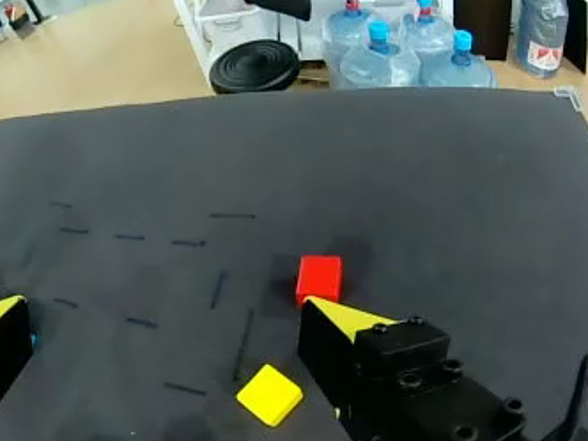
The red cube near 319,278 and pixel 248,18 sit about 140.8 centimetres from each other.
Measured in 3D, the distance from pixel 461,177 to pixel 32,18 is 455.8 centimetres.
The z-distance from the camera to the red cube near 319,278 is 26.5 centimetres.
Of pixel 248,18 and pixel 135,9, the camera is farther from pixel 135,9.
